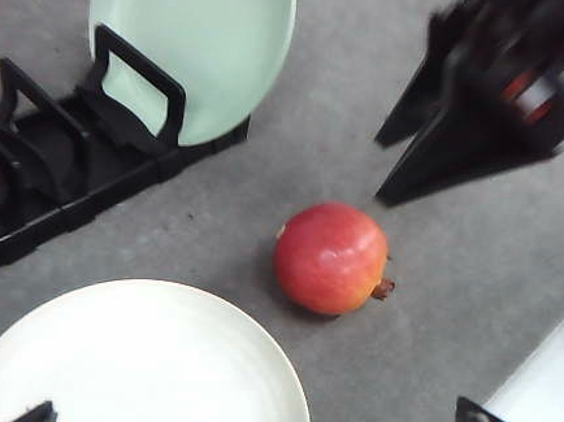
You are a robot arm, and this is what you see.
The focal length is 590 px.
To get to the fruit at (332, 249), must the white plate at (176, 394) move right or left in the picture?
=> right
Is the fruit at (332, 249) wider than a width of 4 centimeters?
=> yes
On screen, is the white plate at (176, 394) positioned down or up compared with the fruit at (332, 249)?
=> down
